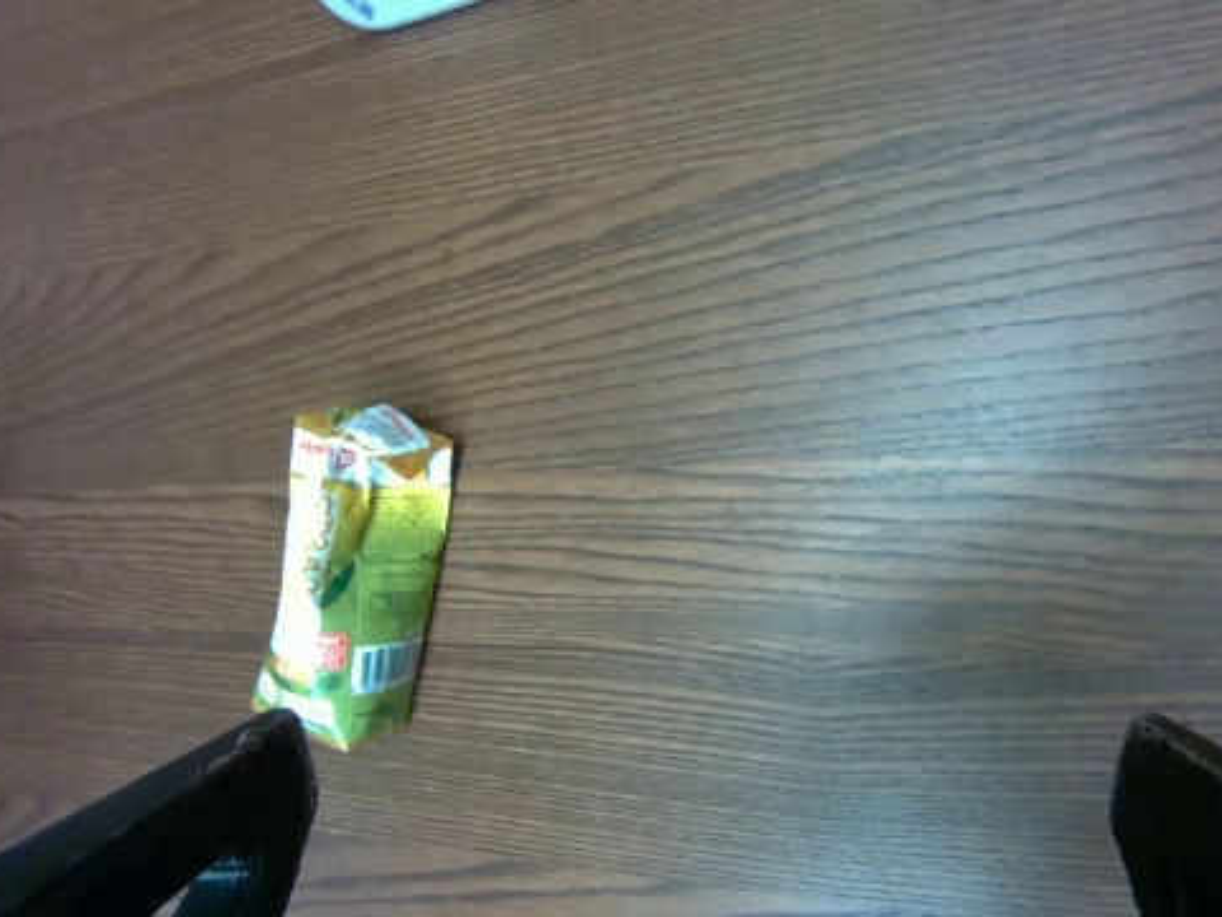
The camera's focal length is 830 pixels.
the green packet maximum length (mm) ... 138
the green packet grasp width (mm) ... 61
